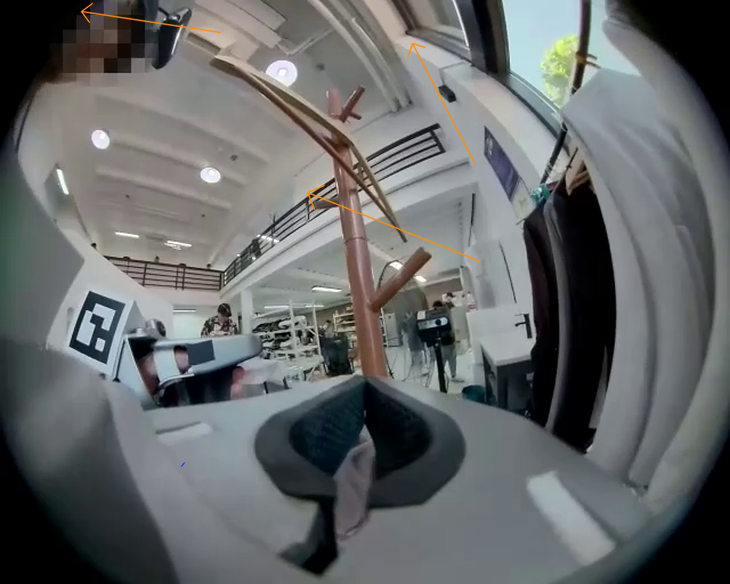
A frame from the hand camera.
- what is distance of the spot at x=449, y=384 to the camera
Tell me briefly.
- Looks like 244 cm.
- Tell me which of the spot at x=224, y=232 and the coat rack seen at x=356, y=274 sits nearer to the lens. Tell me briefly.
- The coat rack seen at x=356, y=274 is nearer.
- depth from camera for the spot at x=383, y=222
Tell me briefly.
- Its depth is about 218 cm.
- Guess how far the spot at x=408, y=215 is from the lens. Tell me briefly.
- Roughly 206 cm from the viewpoint.
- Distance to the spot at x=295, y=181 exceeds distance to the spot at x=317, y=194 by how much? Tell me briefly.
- 56 cm, approximately.
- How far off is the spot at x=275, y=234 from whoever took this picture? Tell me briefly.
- It's 357 cm away.
